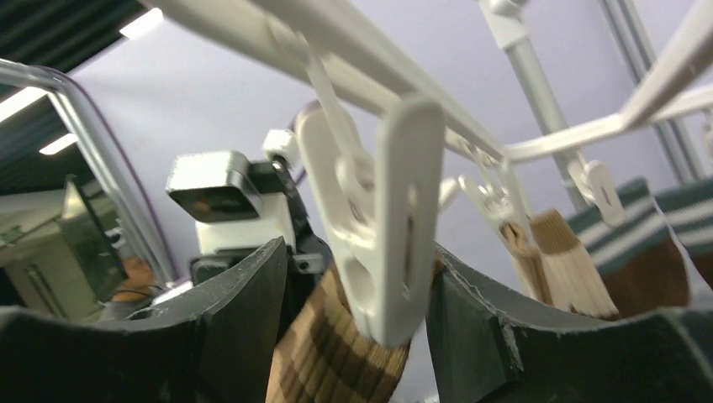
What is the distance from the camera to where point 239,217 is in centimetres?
21.5

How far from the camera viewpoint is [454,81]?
68.9 cm

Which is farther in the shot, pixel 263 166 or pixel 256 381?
pixel 263 166

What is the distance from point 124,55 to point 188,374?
2.868ft

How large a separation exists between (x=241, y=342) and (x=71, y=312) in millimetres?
5393

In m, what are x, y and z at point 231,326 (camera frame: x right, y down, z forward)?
(-0.029, 0.029, 0.084)

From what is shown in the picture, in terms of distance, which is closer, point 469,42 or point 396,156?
point 396,156

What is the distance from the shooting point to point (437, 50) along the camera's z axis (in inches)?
26.96

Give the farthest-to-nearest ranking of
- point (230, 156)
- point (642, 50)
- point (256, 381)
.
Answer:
point (642, 50), point (230, 156), point (256, 381)

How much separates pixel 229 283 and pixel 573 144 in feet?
0.732

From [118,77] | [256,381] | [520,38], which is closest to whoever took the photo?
[256,381]

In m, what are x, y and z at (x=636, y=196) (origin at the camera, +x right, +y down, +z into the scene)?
(0.165, -0.004, 0.211)

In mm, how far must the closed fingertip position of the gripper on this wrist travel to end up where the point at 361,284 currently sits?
49

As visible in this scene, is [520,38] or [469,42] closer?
[520,38]

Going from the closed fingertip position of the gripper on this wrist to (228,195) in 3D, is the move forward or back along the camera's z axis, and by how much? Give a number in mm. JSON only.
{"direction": "forward", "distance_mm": 45}

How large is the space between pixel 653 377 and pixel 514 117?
2.395 ft

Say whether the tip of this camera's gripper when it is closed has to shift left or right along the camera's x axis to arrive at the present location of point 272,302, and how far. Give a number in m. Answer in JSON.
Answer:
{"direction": "left", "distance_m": 0.026}

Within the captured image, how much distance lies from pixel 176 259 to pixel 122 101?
1.158 feet

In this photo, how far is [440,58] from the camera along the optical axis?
68.6 centimetres

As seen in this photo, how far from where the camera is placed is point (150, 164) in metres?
0.771

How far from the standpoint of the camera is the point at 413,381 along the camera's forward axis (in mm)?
783

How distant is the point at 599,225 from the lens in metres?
0.212

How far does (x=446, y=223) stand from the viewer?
0.729 metres

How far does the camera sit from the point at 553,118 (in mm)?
291

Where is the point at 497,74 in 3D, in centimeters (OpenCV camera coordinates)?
(26.8, -24.2, 68.0)

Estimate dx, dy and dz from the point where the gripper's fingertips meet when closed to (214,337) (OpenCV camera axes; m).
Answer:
(-0.027, 0.011, -0.076)

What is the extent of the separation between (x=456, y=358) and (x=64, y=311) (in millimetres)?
5468
